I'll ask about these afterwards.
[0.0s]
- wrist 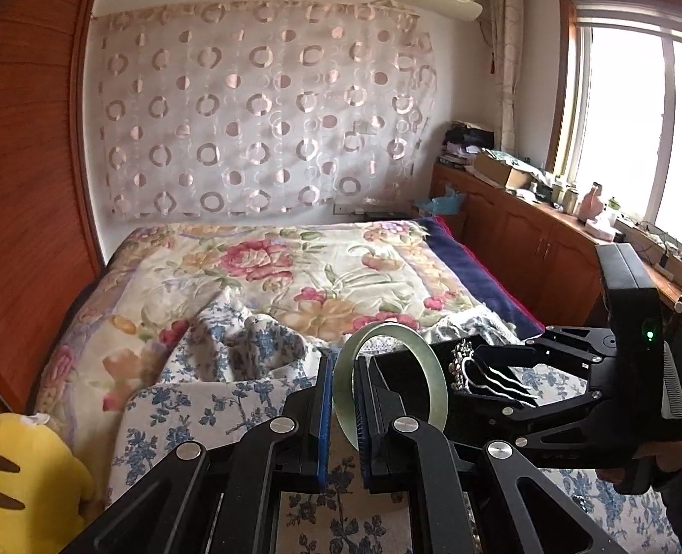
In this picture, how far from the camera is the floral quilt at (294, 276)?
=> 1.00 meters
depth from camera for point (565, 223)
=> 1.15 meters
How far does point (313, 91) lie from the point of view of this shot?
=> 1.65 meters
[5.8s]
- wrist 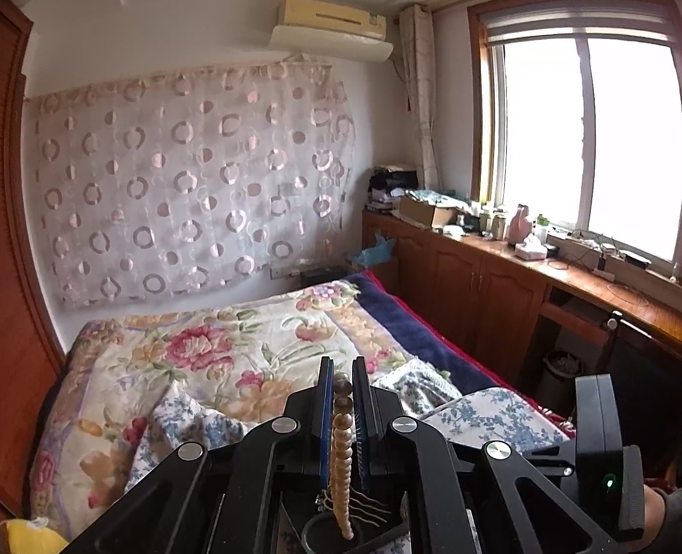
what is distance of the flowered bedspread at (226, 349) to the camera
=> 1.05 meters
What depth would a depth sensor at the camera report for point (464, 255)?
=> 1.54 meters
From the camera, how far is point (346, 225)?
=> 2.29 meters
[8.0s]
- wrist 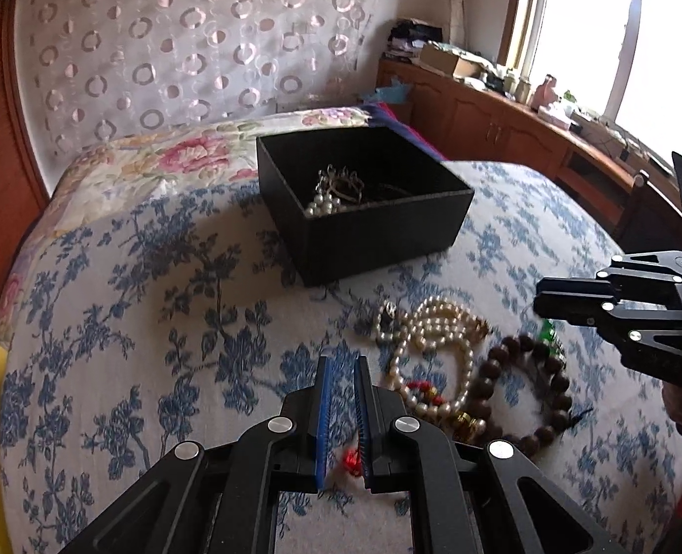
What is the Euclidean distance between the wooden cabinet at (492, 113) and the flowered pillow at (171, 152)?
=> 1.45 meters
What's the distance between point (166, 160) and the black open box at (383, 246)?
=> 1.03 meters
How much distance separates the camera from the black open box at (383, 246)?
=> 0.20 meters
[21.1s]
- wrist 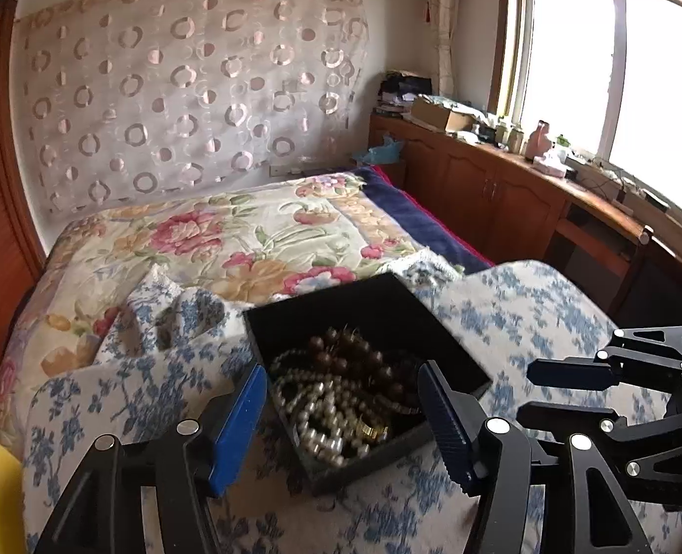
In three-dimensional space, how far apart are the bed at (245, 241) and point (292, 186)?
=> 0.45 meters
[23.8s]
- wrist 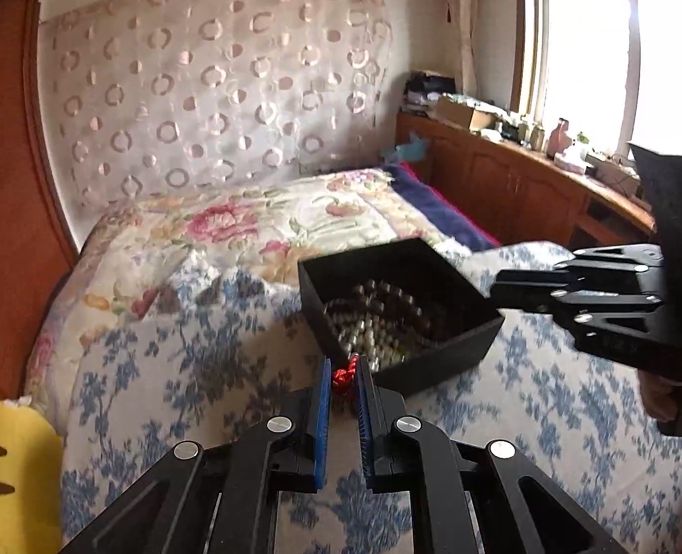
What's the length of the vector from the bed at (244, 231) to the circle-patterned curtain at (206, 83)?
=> 1.23 meters
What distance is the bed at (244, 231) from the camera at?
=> 0.98 meters
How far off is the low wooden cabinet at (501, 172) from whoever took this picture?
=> 1.35 meters
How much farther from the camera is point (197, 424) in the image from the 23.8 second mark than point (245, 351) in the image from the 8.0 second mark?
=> 0.03 meters
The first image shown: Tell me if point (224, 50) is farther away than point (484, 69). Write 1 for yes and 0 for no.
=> 0
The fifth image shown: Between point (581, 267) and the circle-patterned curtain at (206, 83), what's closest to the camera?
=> point (581, 267)
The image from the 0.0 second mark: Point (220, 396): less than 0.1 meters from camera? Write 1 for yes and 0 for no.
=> 0
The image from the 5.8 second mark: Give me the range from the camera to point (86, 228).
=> 1.41 meters
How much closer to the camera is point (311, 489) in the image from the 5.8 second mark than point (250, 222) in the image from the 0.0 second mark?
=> 1.92 meters
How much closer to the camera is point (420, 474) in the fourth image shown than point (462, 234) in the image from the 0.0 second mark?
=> 1.72 meters
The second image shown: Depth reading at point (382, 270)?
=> 1.97 meters
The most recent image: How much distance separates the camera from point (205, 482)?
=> 0.06 meters
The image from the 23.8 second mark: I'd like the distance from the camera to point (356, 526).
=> 0.14 meters
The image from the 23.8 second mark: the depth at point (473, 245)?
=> 0.93 meters
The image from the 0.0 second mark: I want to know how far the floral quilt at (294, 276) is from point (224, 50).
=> 1.52 meters
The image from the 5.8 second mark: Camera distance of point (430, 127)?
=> 1.94 meters
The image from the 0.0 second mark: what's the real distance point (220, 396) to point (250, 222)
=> 1.85 meters
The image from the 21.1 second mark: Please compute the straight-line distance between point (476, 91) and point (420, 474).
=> 2.13 meters
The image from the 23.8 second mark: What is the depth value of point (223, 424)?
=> 0.19 meters
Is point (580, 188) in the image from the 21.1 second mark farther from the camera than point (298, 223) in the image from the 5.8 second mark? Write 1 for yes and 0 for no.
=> 0
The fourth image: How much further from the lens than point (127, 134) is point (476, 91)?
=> 0.25 meters
